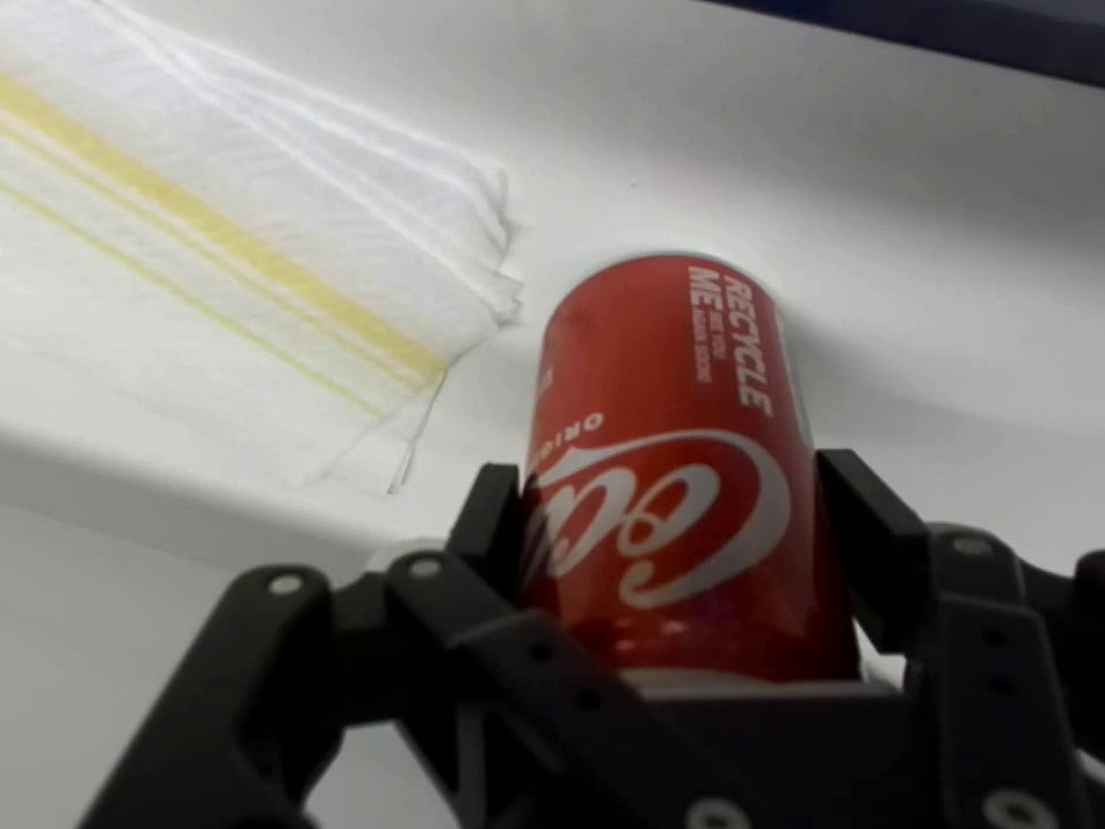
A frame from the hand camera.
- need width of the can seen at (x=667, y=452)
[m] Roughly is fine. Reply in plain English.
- The breadth of the can seen at (x=667, y=452) is about 0.05 m.
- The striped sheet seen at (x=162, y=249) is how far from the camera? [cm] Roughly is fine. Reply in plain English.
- The striped sheet seen at (x=162, y=249) has a depth from the camera of 23 cm.
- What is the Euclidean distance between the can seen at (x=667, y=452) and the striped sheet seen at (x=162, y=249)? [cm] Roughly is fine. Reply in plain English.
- As the crow flies, the can seen at (x=667, y=452) to the striped sheet seen at (x=162, y=249) is 16 cm.
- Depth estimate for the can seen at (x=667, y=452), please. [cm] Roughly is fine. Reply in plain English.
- The can seen at (x=667, y=452) lies at roughly 14 cm from the camera.
